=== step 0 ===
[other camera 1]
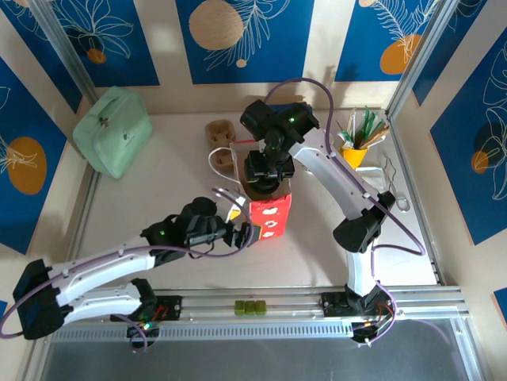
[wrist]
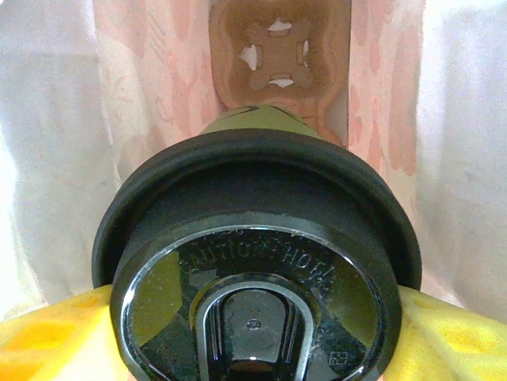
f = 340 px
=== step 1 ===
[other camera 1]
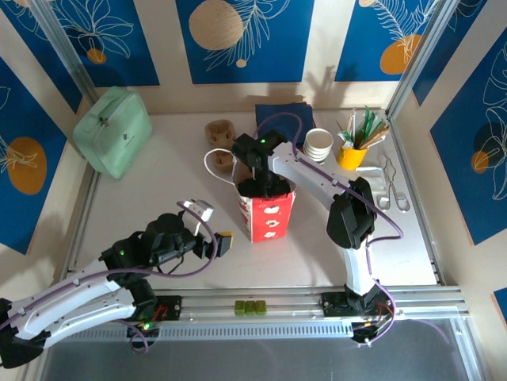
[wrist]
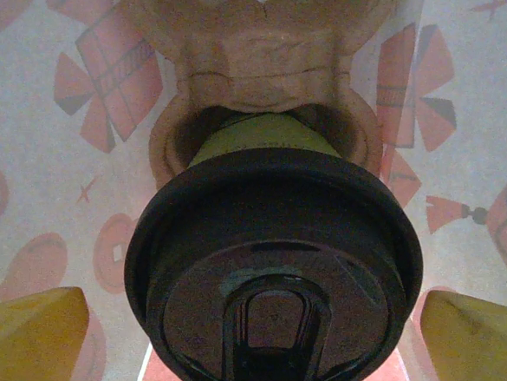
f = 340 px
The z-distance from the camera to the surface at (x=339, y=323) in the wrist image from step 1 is 9.4 centimetres.
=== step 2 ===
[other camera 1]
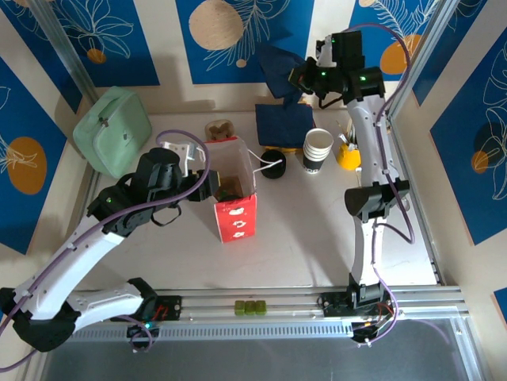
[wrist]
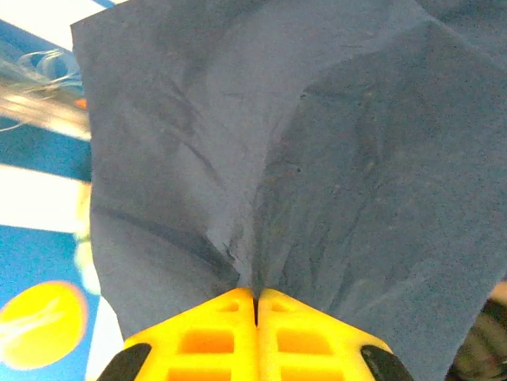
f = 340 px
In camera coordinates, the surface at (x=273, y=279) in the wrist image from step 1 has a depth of 8.4 centimetres.
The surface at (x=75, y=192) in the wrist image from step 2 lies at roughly 74.1 centimetres from the camera.
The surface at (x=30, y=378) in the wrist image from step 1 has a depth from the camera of 7.3 centimetres.
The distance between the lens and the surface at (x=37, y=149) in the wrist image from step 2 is 69.2 centimetres.
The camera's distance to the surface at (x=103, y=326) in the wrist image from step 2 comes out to 76.5 centimetres.
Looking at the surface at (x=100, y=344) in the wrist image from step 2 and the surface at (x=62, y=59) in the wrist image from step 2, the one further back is the surface at (x=100, y=344) in the wrist image from step 2.
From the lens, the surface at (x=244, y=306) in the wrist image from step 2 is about 8.0 centimetres away.
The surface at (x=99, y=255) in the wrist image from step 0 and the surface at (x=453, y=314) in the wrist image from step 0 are 8.7 centimetres apart.
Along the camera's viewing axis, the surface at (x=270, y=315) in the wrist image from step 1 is 9.1 centimetres out.
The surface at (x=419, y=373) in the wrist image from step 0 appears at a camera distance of 7.2 centimetres.
